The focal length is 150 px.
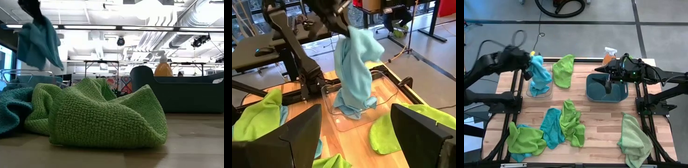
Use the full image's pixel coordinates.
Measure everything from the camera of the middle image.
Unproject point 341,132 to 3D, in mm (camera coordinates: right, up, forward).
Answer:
(-7, -173, 543)

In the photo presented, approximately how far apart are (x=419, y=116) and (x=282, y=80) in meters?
2.566

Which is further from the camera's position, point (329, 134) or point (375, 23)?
point (375, 23)

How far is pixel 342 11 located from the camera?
0.409 m

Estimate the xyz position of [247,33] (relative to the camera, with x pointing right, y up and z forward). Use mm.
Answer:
(-1656, 873, 2562)

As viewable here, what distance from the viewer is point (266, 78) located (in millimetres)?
2571

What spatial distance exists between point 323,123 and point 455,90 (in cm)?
189.1

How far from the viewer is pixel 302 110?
66.1 cm

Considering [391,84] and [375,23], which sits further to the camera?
[375,23]

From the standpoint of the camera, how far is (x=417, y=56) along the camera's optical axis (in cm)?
256.1

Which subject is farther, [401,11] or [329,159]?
[401,11]

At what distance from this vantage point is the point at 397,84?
685 mm

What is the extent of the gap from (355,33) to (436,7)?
10.483ft

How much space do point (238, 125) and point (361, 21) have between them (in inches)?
138.13

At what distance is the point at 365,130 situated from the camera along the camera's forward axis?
0.534 metres

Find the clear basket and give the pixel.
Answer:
[380,99]

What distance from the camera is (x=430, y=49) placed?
8.785 ft

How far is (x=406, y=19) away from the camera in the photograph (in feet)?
10.175
